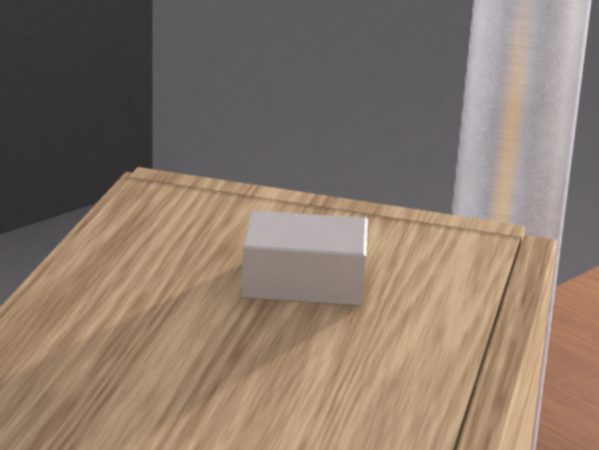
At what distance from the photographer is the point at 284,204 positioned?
0.661 meters

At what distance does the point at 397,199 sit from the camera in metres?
4.087

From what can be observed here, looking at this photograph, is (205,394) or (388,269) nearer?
(205,394)

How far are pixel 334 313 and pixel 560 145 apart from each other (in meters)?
0.398

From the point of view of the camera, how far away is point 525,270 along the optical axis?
61.5 centimetres

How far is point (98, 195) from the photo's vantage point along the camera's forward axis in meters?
3.976

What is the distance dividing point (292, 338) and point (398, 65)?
14.783 feet

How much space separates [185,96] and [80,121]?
87.4cm

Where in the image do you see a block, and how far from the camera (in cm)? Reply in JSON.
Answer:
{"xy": [304, 258], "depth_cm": 57.5}

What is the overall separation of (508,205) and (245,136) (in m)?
3.506

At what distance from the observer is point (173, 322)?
1.858 feet

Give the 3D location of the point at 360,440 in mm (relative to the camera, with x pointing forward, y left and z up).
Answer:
(502, -20, -70)

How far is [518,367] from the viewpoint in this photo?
548 millimetres

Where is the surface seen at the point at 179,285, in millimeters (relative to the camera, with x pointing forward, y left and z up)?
(592, 46, -23)

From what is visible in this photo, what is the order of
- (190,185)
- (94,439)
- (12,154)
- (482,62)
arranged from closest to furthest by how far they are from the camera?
(94,439), (190,185), (482,62), (12,154)

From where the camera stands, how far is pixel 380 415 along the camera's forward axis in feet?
1.692

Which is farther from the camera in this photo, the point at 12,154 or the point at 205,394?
the point at 12,154

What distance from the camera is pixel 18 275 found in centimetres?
361.6
